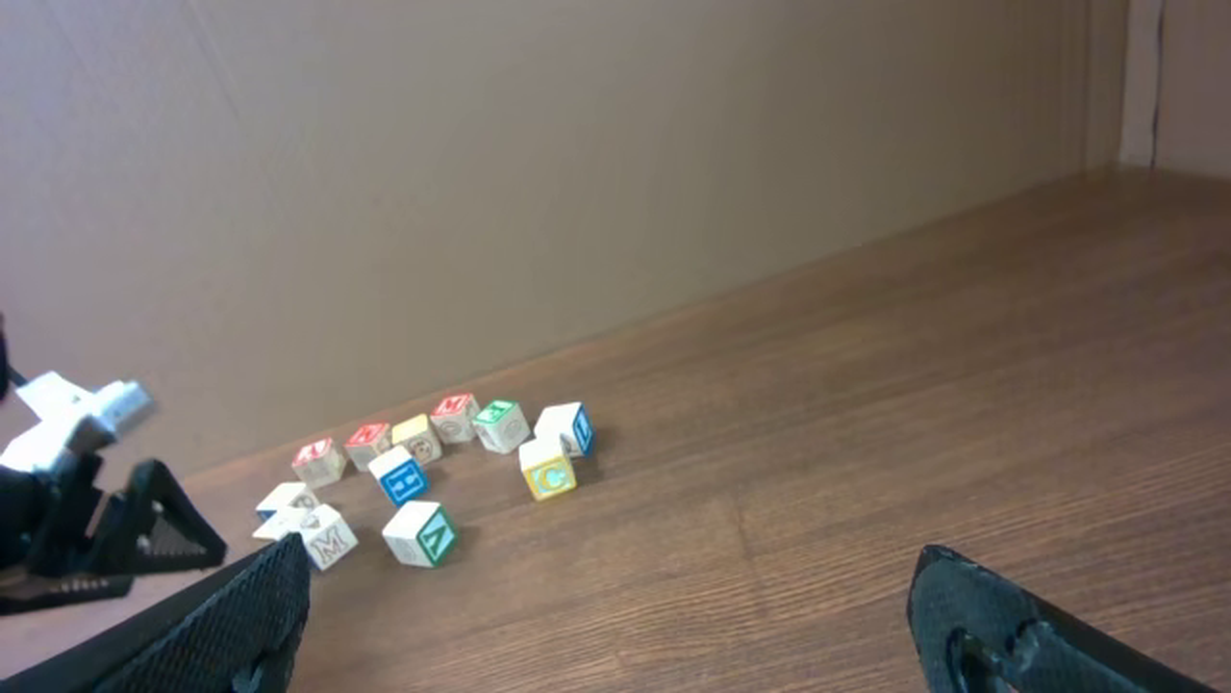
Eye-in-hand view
I'm curious, is the pale wooden cube at 502,426 wider than 20 millimetres? (yes/no)
yes
What camera-frame translation would place the pale wooden cube at 502,426 exactly where the pale bird cube at 562,422 is (left/right, up/down, forward/back)? (in millimeters)
50 millimetres right, then 8 millimetres up, then 39 millimetres back
